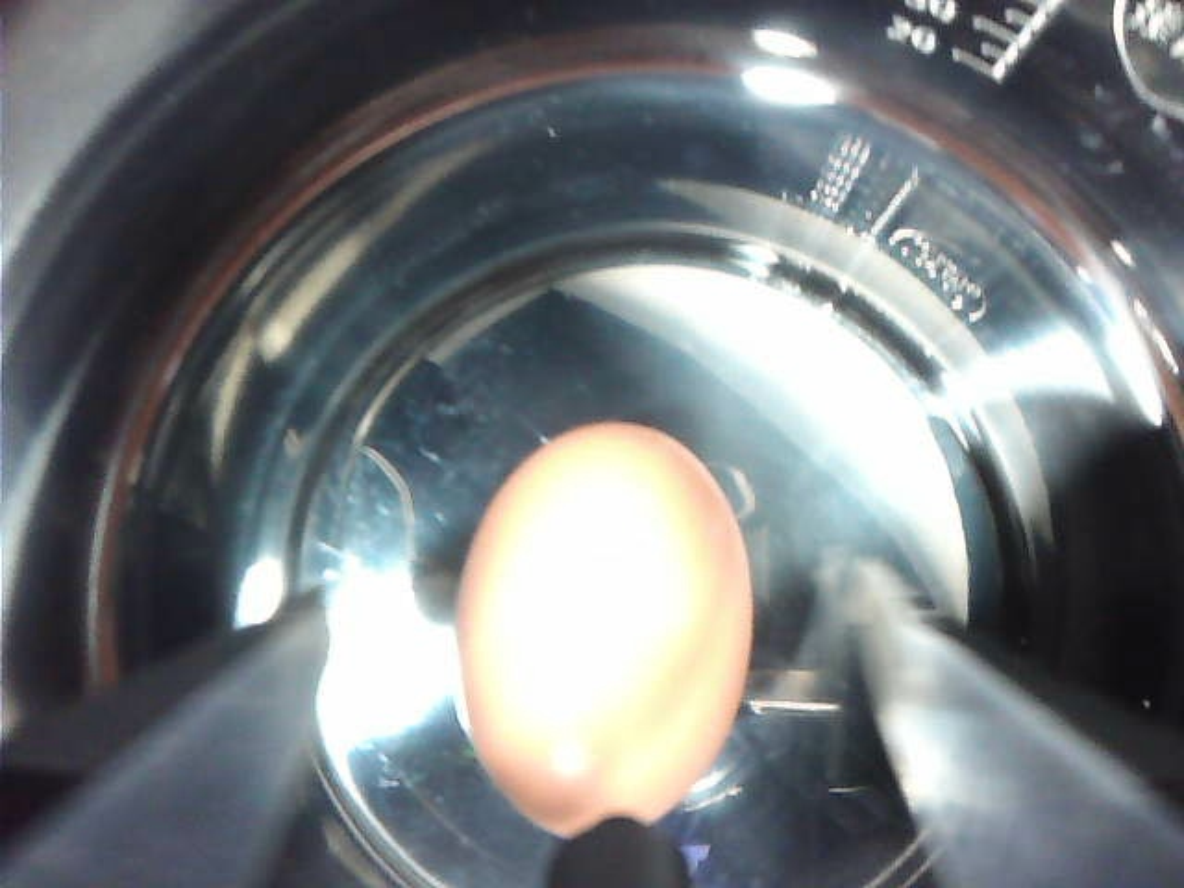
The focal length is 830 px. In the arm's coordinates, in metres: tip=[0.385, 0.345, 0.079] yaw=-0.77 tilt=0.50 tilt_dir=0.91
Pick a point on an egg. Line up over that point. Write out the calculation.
Egg: at (605, 620)
Spot straight below the gripper: (605, 602)
Gap right in the image ≈ 0.001 m
Gap up in the image ≈ 0.000 m
Image right, in the arm's axes = (cos(yaw), sin(yaw)) = (cos(-0.77), sin(-0.77)) = (0.718, -0.696)
Image up, in the arm's axes = (-sin(yaw), cos(yaw)) = (0.696, 0.718)
Move = gap right · image right + gap up · image up = 0.001 · (0.718, -0.696) + 0.000 · (0.696, 0.718) = (0.001, -0.001) m
Goal = tip + move = (0.385, 0.345) + (0.001, -0.001) = (0.386, 0.344) m
Length of the move = √(0.001² + (-0.001)²) = 0.001 m
Lined up before the move (within 0.02 m)? 0.001 < 0.02, so yes
